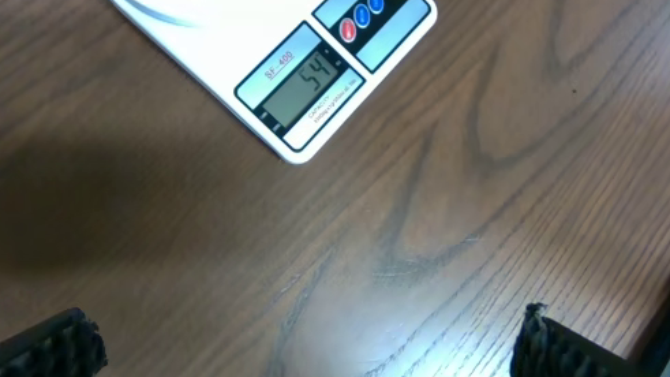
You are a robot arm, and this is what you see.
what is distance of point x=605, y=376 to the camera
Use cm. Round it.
Somewhere near 7 centimeters.
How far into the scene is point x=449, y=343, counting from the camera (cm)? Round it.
Maybe 28 centimeters.
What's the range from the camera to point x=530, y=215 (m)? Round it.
0.31 meters or so.
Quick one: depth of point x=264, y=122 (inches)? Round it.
Maybe 11 inches.
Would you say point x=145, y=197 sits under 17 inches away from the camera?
yes
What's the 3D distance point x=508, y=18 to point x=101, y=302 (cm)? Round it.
Just about 34 centimeters.
